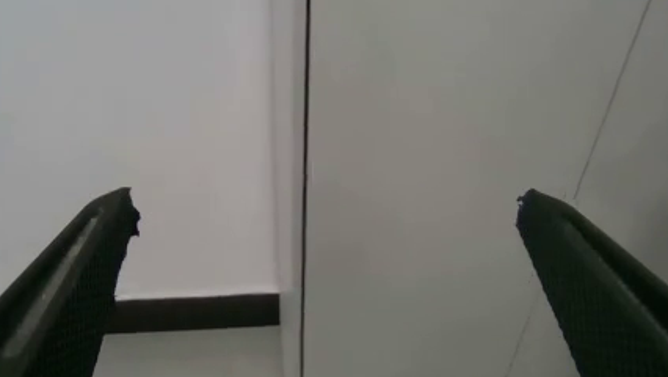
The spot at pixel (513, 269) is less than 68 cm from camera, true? Yes
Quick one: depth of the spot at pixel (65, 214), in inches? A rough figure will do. I'd say 22 in.
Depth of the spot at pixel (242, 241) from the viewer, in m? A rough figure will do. 0.62 m from the camera.
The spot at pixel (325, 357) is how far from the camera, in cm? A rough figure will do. I'd estimate 44 cm.
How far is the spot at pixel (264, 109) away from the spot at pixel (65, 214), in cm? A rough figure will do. My estimate is 26 cm.
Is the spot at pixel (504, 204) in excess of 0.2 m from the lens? Yes
